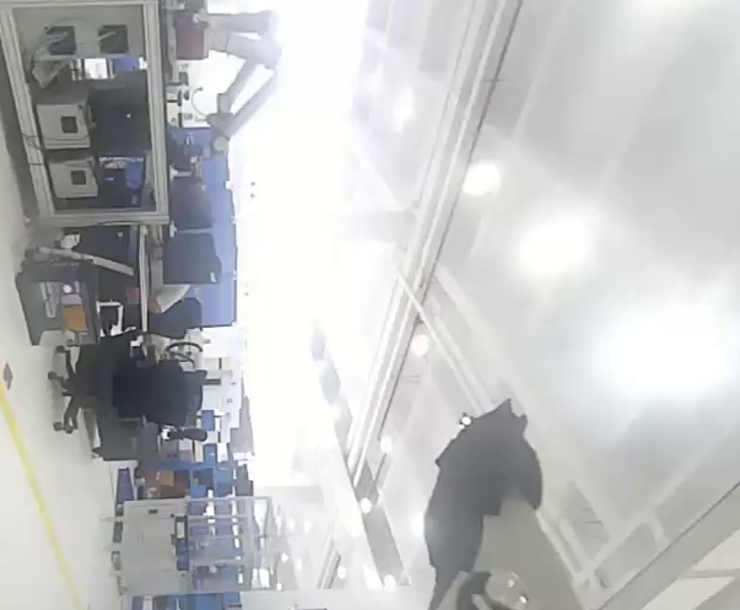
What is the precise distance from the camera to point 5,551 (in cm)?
224.3

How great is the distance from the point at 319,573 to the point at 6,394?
557.3cm

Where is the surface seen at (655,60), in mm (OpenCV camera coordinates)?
(1608, -1431, 4496)

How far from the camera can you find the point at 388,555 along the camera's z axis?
281.55 inches

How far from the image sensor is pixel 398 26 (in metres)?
6.379

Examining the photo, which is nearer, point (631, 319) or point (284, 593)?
point (631, 319)

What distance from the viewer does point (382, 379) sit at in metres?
6.940

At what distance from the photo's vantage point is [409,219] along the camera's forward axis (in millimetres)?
6502

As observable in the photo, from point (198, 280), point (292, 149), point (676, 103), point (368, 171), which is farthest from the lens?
point (368, 171)

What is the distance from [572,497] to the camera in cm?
541.1

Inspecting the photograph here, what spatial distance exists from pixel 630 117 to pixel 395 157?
249.2 centimetres

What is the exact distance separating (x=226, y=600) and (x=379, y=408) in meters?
3.018

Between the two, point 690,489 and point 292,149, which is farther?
point 292,149

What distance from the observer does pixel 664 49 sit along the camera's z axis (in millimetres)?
4441

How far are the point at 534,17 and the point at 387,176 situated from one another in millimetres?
1899

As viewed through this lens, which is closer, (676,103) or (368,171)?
(676,103)

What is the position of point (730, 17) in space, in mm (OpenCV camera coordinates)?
(1795, -1476, 4115)

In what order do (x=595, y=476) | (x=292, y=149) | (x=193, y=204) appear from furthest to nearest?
(x=292, y=149) > (x=595, y=476) > (x=193, y=204)

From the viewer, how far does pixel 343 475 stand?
694.6 centimetres

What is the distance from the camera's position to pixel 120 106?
3288 mm

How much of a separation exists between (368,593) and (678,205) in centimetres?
505.3

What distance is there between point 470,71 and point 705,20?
5.997ft

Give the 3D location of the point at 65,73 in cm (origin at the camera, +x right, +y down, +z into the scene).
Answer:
(-174.9, -134.2, 304.3)
